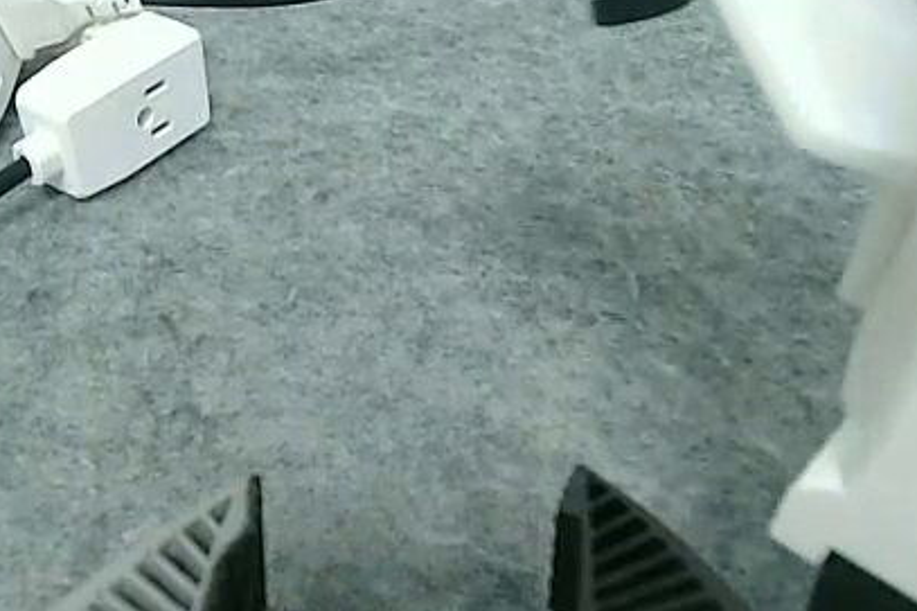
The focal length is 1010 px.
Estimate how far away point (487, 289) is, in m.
0.256
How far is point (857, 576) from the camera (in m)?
0.121
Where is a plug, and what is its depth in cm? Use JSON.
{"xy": [116, 102], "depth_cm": 24.9}
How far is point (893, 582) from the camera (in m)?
0.114
